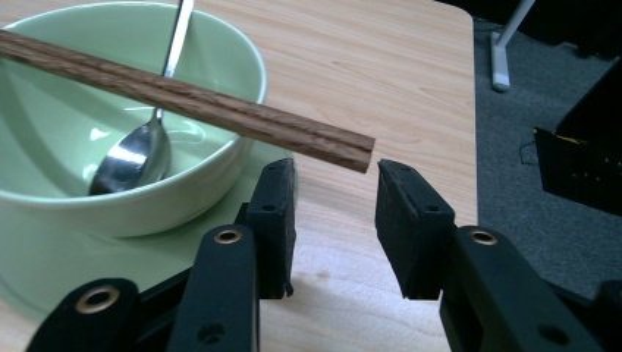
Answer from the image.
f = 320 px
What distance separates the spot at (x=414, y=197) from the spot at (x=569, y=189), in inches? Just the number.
51.0
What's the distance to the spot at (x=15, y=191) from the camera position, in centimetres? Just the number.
12.3
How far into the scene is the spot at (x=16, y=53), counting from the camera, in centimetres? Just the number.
12.6
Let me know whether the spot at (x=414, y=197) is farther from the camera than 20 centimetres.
nope
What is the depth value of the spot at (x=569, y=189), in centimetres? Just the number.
106.2
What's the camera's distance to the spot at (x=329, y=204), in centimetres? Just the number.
18.5
